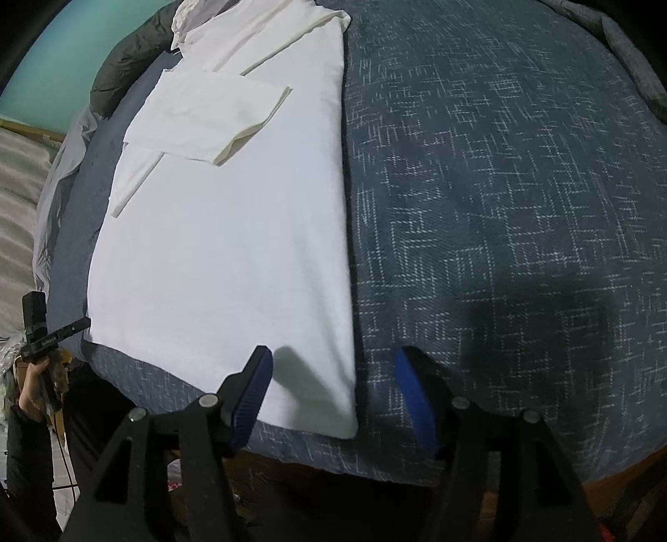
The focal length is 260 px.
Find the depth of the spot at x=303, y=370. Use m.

It's 0.127 meters away.

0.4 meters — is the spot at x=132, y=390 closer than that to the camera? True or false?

True.

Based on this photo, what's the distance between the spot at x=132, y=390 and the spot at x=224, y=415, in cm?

It comes to 24.9 centimeters.

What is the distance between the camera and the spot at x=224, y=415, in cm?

It's 7.2 centimeters away.

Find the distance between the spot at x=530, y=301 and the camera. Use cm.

8.9 centimeters or so.

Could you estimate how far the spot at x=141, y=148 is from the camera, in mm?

The spot at x=141, y=148 sits about 303 millimeters away.

